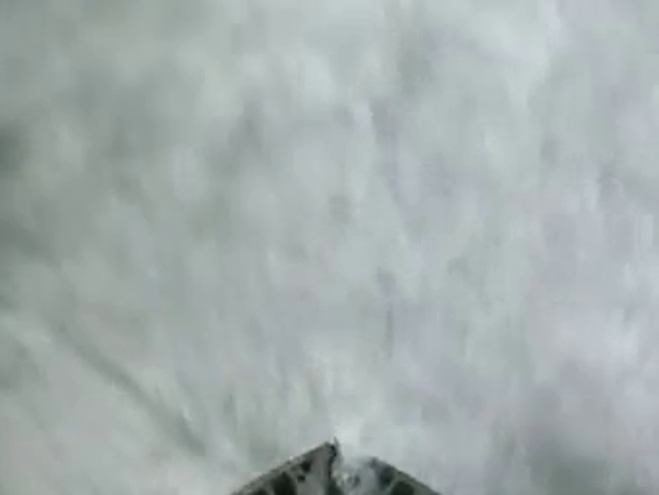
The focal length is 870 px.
Work out how far pixel (x=35, y=209) is from the camera's viewpoint. In inches, please.
=> It's roughly 8.9in from the lens.
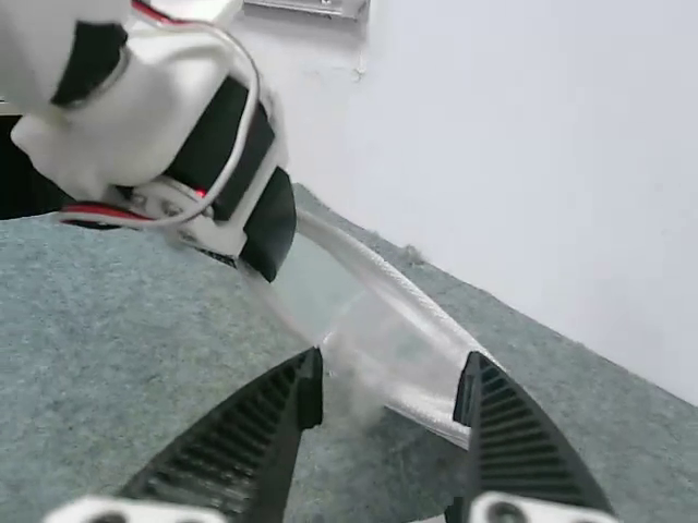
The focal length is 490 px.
Work out how far pixel (x=213, y=446) is from the camera's viewpoint. In inches, please.
=> It's roughly 3.5in from the lens.
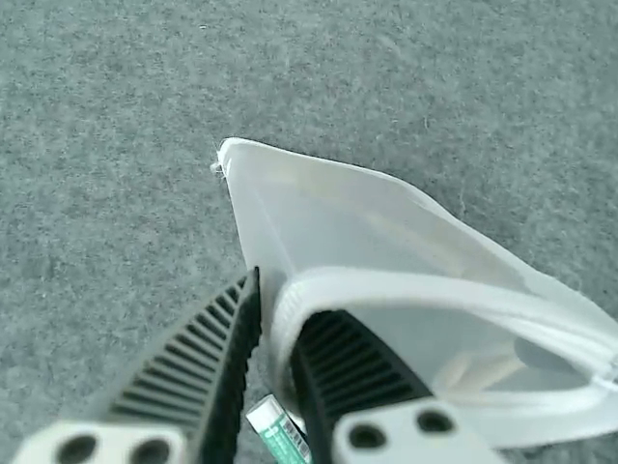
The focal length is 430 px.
Work out how far pixel (x=14, y=351) is from the camera's viewpoint. In inches, please.
=> It's roughly 9.9in from the lens.
